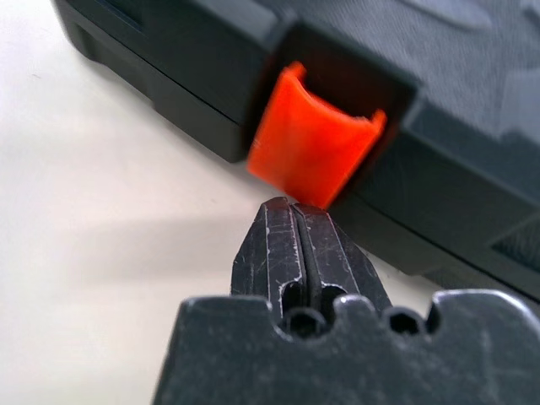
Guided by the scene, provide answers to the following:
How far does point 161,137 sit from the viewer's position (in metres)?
0.13

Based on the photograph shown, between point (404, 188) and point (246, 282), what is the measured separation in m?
0.05

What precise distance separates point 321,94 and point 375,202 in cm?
3.2

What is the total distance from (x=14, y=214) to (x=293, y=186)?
88mm

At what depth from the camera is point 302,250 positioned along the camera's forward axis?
0.07 metres

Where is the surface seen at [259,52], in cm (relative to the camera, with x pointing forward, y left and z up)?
(7.7, 0.2, 3.4)

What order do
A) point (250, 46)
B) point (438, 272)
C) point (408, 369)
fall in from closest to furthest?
point (408, 369)
point (250, 46)
point (438, 272)

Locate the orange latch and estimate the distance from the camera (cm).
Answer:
(315, 151), 8.0 cm

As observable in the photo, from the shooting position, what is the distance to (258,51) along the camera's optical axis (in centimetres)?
7.7

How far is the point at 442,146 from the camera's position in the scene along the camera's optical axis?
0.07 metres

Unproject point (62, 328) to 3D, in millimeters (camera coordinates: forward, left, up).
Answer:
(91, 57, -36)

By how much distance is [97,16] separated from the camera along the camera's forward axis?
0.10 meters

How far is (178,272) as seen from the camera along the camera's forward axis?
0.344 ft

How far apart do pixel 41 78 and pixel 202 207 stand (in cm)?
8.5

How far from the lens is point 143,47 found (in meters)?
0.10

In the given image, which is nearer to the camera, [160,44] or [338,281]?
[338,281]

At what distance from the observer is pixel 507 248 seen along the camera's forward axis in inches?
3.20

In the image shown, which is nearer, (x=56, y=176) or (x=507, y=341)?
(x=507, y=341)
